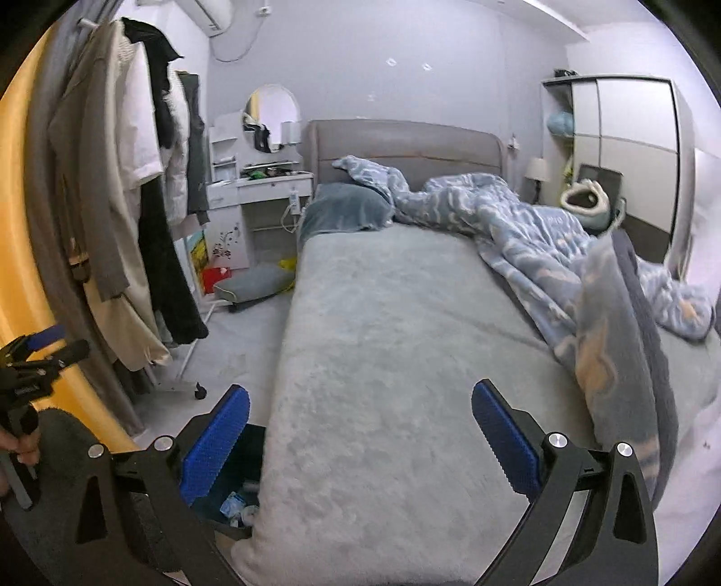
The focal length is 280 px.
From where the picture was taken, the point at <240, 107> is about 152 centimeters away.
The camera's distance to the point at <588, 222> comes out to 132 centimeters.
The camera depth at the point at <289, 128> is 150 centimeters.
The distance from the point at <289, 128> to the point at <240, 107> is 52 centimeters.
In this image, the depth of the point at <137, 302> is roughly 54 centimeters.
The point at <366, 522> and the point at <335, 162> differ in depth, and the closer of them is the point at <366, 522>.
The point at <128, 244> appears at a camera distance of 47 centimeters.
